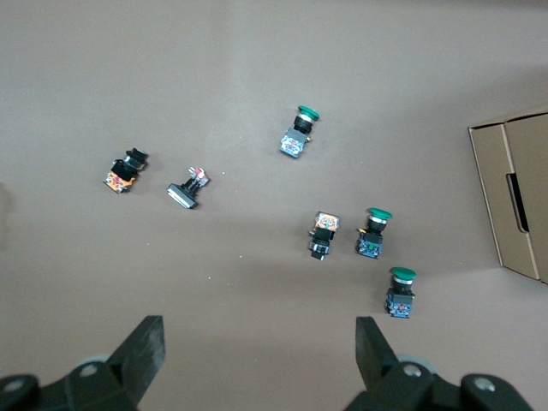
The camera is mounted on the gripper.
Question: Seen from the camera, which is farther off, the point at <469, 336> or the point at <67, 384>?
Answer: the point at <469, 336>

Question: distance camera the point at <253, 50>
Give it in cm. Roughly is fine. Don't use digits.
Answer: fifty-three centimetres

Question: Find the distance between the point at <429, 221> and the camera. Give it in cm. Roughly is fine. Don't use digits.
Answer: fifty-four centimetres

